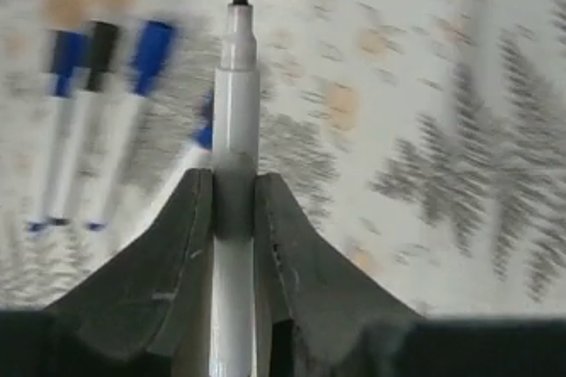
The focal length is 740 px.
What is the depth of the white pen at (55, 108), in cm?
39.7
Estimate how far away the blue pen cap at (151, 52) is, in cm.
33.5
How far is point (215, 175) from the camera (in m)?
0.142
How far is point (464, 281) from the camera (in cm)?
23.7
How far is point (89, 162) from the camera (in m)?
0.364
